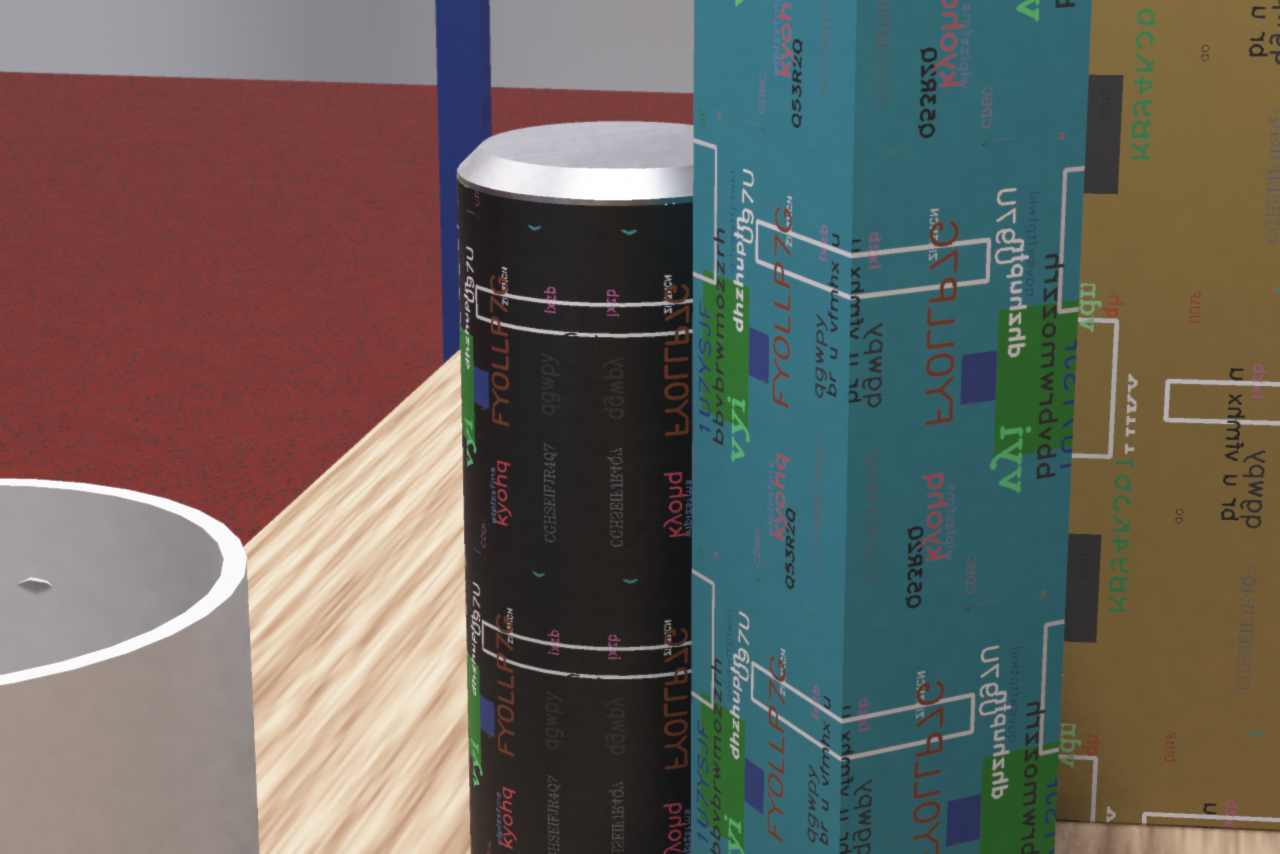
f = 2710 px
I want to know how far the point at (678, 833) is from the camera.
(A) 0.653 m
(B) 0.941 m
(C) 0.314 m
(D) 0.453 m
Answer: (D)
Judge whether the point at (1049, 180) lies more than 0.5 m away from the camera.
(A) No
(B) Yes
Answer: (A)
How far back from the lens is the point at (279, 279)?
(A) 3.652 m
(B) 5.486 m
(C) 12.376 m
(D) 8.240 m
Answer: (A)
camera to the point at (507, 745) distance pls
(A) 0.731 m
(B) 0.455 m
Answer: (B)
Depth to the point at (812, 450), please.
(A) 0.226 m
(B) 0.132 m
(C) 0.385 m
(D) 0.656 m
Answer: (C)
